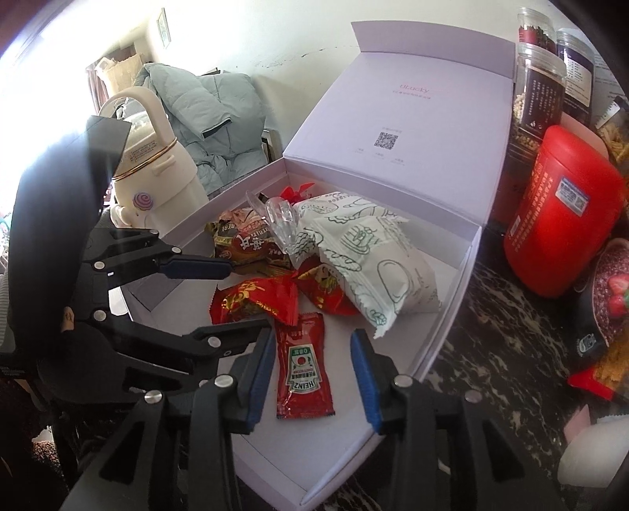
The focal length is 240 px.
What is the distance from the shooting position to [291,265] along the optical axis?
0.205 meters

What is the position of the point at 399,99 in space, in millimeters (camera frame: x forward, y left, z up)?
(203, -95, 190)

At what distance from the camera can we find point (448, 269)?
0.200 m

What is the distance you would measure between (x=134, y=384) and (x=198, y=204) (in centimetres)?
21.0

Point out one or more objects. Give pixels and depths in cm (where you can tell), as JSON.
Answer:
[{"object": "red canister", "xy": [562, 216]}, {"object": "ketchup packet", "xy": [303, 373], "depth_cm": 15.5}, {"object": "cream kettle", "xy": [153, 177], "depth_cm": 17.5}, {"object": "white box", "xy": [452, 298]}]

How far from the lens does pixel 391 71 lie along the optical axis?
21.4 cm

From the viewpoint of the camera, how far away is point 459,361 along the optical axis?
151mm

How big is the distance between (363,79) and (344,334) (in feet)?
0.978

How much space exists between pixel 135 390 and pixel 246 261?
13.7 centimetres

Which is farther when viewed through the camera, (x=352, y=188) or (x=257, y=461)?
(x=352, y=188)

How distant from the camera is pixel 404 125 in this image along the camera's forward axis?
0.195 metres

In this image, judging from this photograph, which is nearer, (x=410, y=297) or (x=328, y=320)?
(x=410, y=297)

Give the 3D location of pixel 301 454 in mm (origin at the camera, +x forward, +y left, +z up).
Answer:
(124, 7, -118)

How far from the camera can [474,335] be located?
16.1 cm

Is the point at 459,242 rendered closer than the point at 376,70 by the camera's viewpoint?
Yes

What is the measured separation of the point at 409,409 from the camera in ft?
0.208

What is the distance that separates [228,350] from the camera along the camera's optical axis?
122 millimetres

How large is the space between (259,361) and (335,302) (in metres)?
0.086
